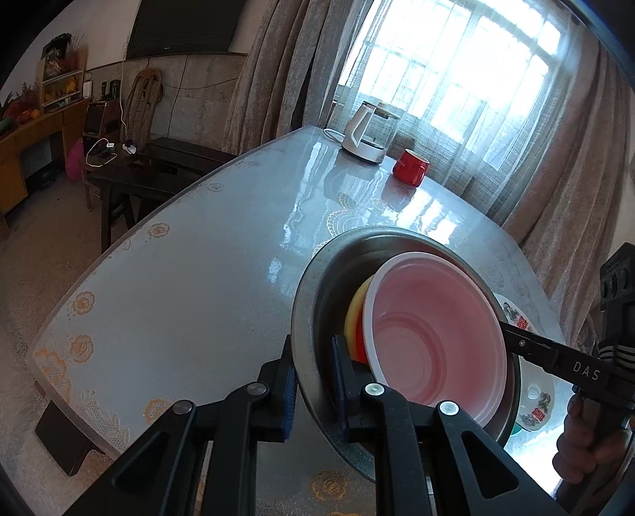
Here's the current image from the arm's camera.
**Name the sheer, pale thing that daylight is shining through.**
A sheer curtain

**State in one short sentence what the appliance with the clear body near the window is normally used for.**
It is normally used for boiling water.

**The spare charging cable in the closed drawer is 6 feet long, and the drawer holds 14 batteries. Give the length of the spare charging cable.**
6 feet

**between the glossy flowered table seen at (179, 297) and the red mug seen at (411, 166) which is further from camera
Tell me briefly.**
the red mug

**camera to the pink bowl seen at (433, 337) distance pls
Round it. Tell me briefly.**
Estimated at 17 centimeters.

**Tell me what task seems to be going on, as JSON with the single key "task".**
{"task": "handling a stack of nested bowls on a table with a gripper"}

